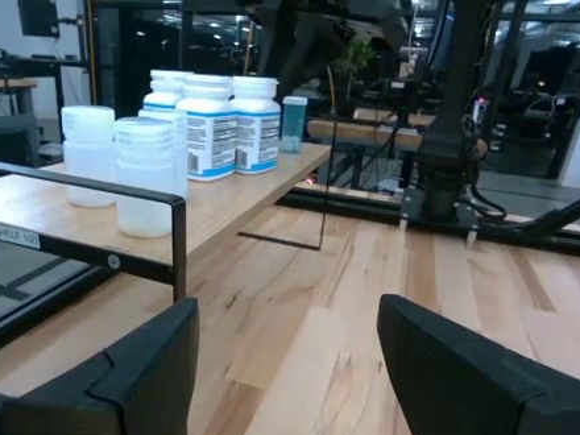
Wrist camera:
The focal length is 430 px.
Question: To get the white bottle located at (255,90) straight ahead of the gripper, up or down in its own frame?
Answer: To aim directly at the white bottle located at (255,90), the end effector must shift, in its own frame, up.

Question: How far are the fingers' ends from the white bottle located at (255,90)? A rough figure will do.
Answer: The fingertips are 30 centimetres from the white bottle located at (255,90).

